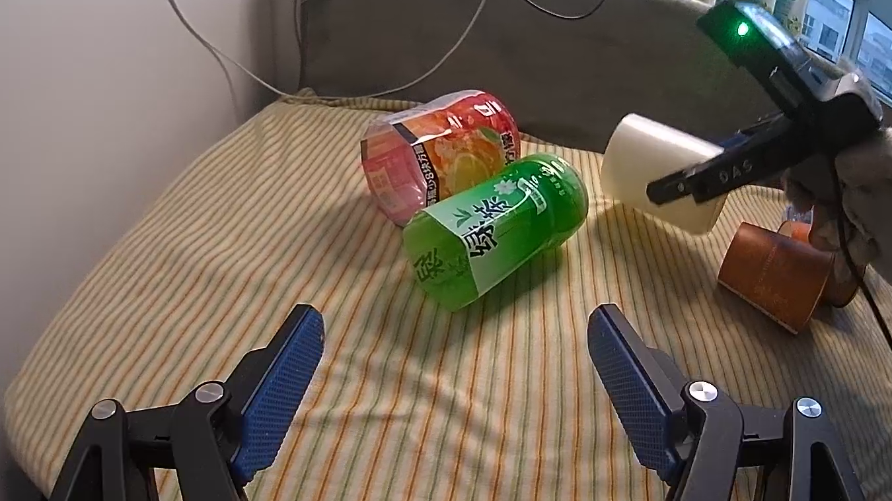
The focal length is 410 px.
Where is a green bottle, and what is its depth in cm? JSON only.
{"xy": [465, 242], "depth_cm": 20.3}
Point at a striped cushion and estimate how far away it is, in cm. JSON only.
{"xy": [462, 445], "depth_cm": 16.3}
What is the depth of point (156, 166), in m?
0.321
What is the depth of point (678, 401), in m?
0.067
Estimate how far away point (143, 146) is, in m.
0.298
